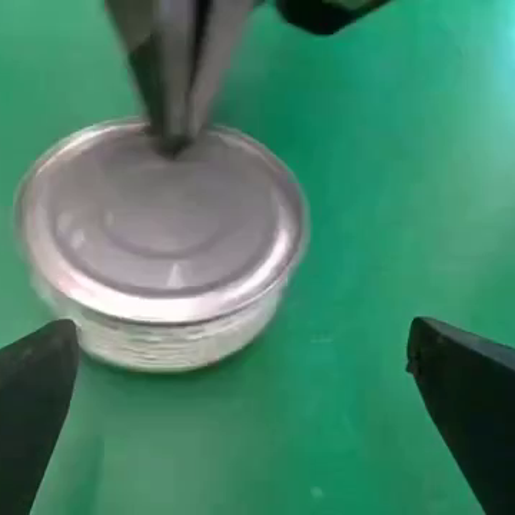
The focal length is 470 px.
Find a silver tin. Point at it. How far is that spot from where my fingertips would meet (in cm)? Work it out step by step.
Where the fingertips would meet: pixel (246, 339), depth ~ 10.9 cm
Silver tin: pixel (165, 238), depth ~ 13.7 cm
Forward = object depth - fingertip depth = 13.7 - 10.9 = 2.8 cm
Right of the fingertips ~ -2.1 cm
Down from the fingertips ~ -2.5 cm
Distance = sqrt(forward**2 + right**2 + down**2) = sqrt(2.8**2 + (-2.1)**2 + (-2.5)**2) = 4.3 cm
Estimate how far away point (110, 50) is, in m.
0.255
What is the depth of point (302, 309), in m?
0.167
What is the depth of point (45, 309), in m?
0.157
